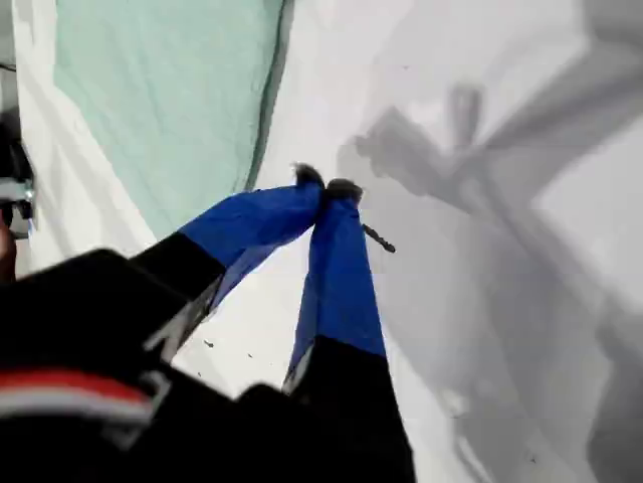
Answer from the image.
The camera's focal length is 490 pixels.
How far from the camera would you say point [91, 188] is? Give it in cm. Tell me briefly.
Maybe 46.8 centimeters.

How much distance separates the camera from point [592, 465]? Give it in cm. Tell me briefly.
It's roughly 14.4 centimeters from the lens.

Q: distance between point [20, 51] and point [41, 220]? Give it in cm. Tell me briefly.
The distance is about 22.6 centimeters.

